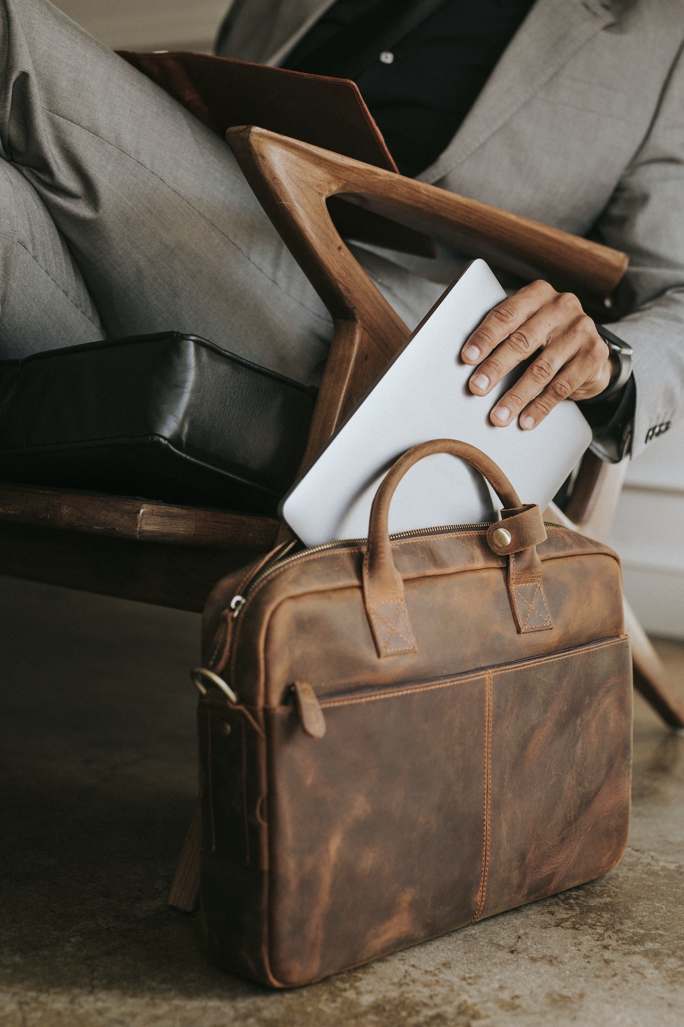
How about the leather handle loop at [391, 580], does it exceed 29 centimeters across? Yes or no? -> No
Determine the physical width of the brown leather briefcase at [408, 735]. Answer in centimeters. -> 41.4
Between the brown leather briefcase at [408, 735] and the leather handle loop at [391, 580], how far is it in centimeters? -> 11.6
